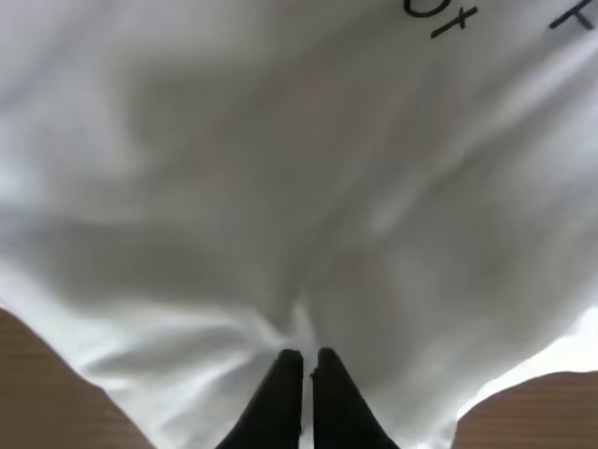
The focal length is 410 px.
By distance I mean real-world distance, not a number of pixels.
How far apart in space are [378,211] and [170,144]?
63 millimetres

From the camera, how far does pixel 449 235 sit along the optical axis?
4.81 inches

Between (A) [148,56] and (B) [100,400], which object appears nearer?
(A) [148,56]

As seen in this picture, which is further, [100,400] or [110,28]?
[100,400]

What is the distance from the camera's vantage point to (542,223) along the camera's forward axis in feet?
0.40

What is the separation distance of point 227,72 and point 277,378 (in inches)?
3.14

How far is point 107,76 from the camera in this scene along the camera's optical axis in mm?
108

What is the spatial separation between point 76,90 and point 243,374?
9.4cm

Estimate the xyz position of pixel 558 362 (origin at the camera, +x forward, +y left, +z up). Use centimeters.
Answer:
(13.4, -8.7, -4.6)

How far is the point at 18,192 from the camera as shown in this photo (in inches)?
4.47

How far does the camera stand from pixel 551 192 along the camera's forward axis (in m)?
0.12

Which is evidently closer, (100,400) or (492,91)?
(492,91)

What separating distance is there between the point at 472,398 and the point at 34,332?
0.14m

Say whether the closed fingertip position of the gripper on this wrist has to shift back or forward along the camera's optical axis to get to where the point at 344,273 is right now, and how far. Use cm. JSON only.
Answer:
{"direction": "forward", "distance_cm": 2.9}

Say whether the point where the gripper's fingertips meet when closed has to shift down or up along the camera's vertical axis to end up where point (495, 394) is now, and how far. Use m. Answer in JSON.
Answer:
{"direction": "down", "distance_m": 0.029}

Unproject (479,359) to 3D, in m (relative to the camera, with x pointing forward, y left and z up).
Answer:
(0.127, -0.057, -0.043)

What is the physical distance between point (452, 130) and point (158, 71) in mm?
84

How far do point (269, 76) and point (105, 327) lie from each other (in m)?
0.09

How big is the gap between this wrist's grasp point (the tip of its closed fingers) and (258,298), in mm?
32

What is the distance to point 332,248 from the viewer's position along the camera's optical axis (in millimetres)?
123

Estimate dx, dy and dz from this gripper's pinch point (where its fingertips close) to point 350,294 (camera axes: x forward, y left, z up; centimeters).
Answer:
(2.9, -1.6, 1.2)

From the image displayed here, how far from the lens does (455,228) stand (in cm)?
12.2

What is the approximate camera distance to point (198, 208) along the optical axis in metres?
0.12

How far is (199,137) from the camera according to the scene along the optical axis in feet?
0.38

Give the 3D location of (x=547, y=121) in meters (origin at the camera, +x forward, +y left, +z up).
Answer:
(0.116, -0.072, 0.030)
